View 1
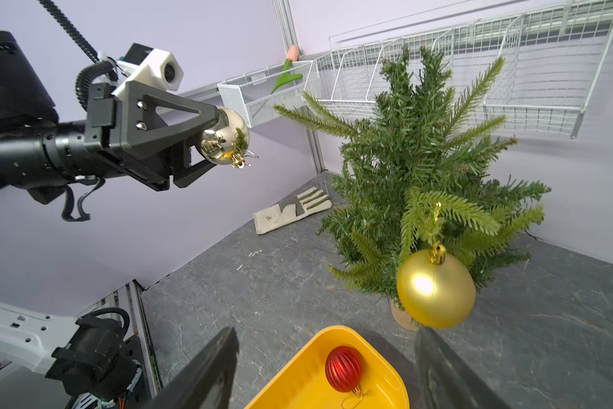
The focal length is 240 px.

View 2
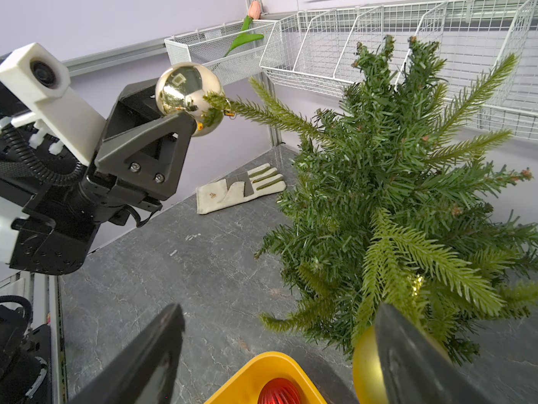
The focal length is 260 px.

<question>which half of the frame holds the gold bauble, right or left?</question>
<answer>left</answer>
